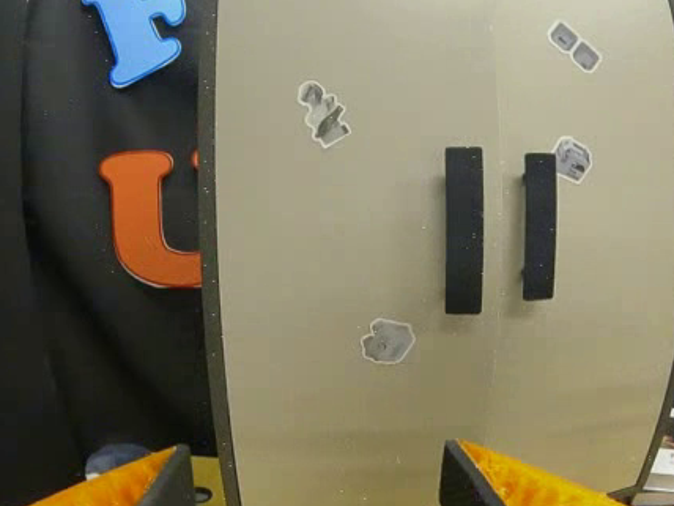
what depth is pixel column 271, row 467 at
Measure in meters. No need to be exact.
0.46 m.
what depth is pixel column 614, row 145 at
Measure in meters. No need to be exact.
0.41 m.
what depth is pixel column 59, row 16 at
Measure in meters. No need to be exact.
0.83 m.
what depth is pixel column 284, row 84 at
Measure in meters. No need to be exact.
0.40 m.
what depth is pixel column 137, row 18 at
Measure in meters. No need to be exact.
0.87 m.
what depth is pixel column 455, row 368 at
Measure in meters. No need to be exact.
0.42 m.
